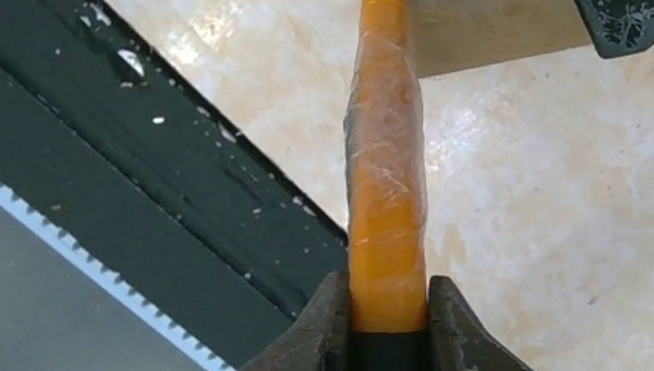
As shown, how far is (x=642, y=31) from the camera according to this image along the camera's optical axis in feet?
0.47

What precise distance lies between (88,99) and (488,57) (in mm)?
266

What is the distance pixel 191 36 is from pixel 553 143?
224 millimetres

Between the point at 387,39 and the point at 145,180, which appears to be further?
the point at 145,180

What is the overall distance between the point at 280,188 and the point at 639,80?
23.0cm

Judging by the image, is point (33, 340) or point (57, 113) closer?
point (57, 113)

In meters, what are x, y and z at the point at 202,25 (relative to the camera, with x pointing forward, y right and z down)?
(0.388, -0.069, -0.090)

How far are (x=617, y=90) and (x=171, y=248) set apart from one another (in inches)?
11.47

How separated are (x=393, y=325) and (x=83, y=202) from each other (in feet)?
1.13

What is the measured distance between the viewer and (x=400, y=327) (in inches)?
4.33

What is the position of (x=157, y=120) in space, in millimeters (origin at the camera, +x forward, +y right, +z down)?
(404, -97, -38)

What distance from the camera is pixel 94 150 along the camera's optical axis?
407 mm

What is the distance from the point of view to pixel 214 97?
40.0cm

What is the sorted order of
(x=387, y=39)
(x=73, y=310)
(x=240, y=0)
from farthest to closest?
1. (x=73, y=310)
2. (x=240, y=0)
3. (x=387, y=39)

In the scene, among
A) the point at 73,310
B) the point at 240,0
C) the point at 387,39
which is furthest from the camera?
the point at 73,310

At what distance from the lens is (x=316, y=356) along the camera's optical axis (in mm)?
94

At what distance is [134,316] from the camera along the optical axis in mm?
440

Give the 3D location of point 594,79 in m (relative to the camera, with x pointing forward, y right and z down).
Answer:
(0.388, 0.163, -0.065)

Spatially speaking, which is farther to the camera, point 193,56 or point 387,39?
point 193,56

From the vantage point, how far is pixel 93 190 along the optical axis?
0.41 metres

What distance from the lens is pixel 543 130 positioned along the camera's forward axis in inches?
15.70

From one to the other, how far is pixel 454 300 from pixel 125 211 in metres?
0.33

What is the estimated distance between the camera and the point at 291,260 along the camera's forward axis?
0.43 metres
